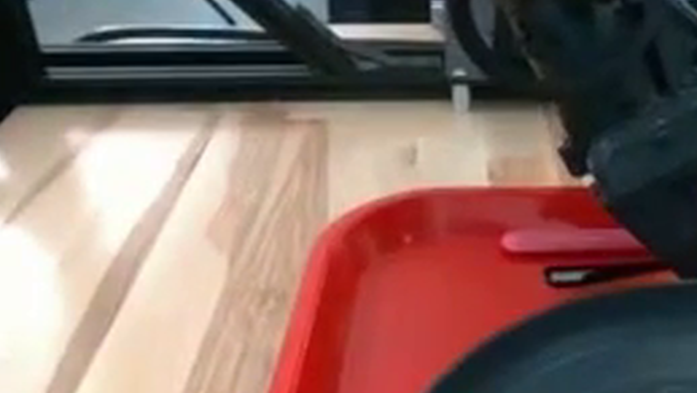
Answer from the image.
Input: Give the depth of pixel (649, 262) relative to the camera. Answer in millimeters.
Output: Around 426 millimeters.
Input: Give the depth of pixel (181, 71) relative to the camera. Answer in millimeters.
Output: Around 679 millimeters.
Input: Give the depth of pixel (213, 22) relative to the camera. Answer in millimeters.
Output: Around 771 millimeters.
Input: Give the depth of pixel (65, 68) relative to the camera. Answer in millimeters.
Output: Around 696 millimeters.
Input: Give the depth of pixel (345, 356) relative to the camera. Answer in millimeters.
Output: Around 391 millimeters.
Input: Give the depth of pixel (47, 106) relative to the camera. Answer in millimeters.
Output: Around 674 millimeters.
